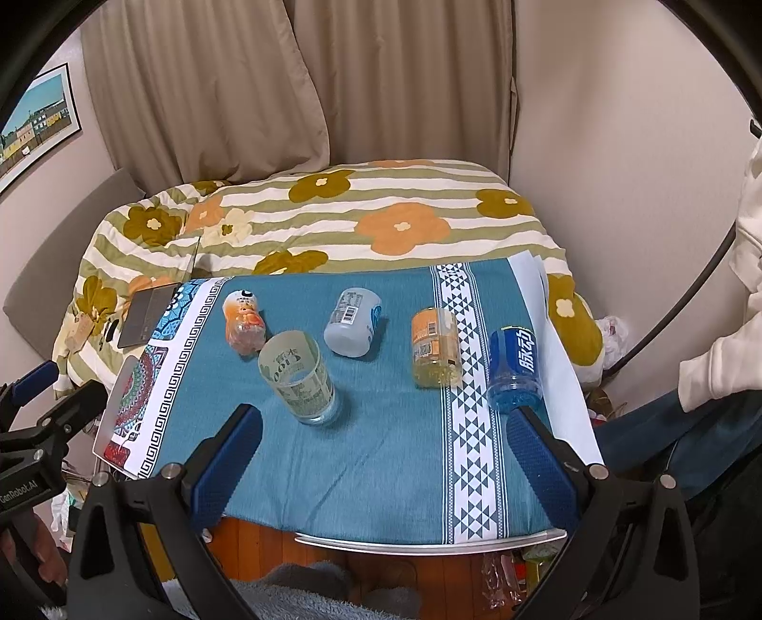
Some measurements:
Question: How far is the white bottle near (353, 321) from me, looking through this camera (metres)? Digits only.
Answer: 0.352

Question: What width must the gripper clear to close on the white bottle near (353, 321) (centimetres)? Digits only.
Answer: 5.8

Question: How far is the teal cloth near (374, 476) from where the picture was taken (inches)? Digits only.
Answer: 11.4

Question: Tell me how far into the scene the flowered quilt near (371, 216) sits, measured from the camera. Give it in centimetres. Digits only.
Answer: 92.8

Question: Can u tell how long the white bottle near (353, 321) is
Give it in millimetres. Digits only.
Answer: 91

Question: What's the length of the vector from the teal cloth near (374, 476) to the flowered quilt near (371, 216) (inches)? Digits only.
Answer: 32.6

